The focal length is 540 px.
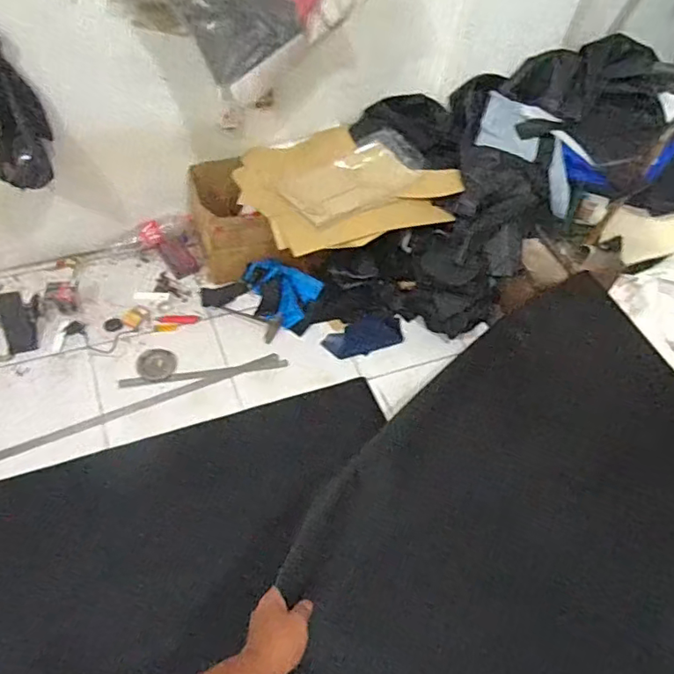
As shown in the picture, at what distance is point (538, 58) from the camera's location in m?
1.98

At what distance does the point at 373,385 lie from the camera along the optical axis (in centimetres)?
169.8

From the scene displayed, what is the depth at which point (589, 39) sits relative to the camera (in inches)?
78.96

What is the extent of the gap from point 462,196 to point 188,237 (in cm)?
94.0

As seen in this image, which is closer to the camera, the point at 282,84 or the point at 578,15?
the point at 282,84

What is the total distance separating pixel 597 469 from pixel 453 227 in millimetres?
858

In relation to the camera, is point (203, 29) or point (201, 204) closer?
point (203, 29)

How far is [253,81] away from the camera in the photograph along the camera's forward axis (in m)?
1.40

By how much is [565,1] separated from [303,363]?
1.44 m

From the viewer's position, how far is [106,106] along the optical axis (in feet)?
5.18

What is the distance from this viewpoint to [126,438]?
1.50 metres

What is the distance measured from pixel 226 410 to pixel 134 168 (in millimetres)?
844

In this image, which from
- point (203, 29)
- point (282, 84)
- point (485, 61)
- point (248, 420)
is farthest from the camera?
point (485, 61)

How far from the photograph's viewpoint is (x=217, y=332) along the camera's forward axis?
174.7 cm

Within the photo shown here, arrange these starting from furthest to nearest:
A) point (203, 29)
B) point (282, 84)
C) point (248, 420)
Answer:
point (282, 84), point (248, 420), point (203, 29)

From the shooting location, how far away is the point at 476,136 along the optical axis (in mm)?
1879

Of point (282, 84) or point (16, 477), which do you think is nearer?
point (16, 477)

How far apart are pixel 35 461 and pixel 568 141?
1885 millimetres

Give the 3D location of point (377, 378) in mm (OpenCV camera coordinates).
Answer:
(127, 135, 1709)

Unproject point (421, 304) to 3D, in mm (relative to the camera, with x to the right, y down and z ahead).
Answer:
(281, -105, 1853)

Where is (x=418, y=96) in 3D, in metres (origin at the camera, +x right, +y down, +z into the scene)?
(0.276, -0.824, 1.931)

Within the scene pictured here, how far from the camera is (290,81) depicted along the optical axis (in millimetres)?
1734

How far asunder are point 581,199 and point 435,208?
0.51 meters
